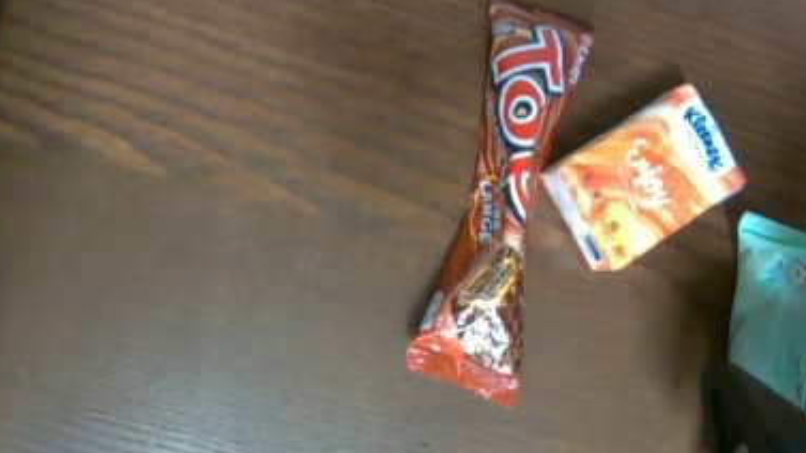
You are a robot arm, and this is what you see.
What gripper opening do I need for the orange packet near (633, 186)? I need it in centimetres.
5.0 cm
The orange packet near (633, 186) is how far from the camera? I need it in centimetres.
29.7 cm
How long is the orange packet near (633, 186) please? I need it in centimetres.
7.5 cm
